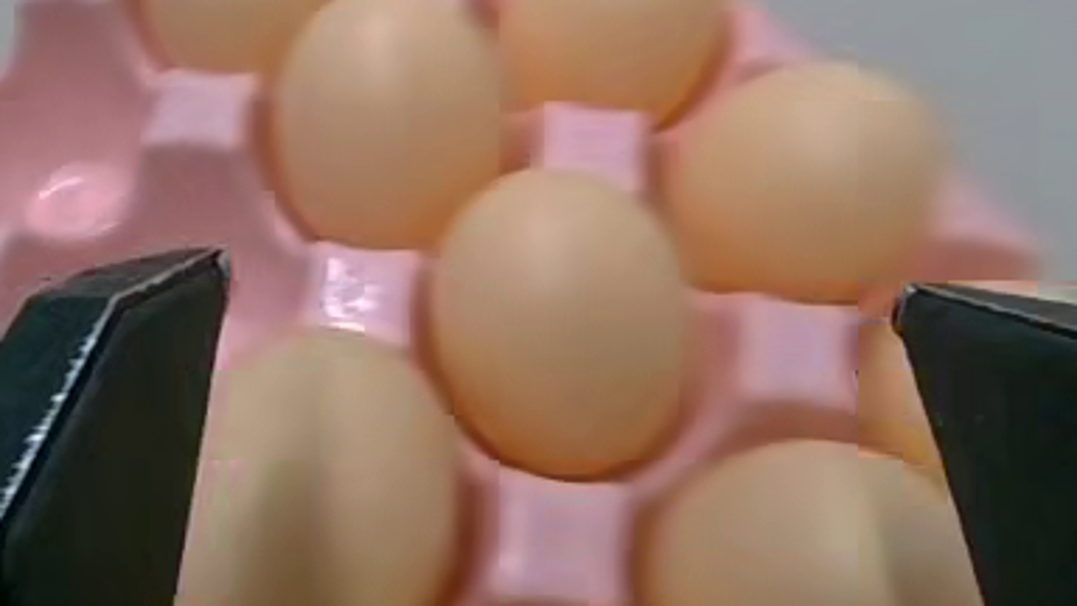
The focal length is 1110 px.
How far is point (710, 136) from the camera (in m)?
0.177
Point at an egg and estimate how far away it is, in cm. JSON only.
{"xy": [559, 298], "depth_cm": 15.4}
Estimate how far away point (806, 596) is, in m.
0.135
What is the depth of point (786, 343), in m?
0.161
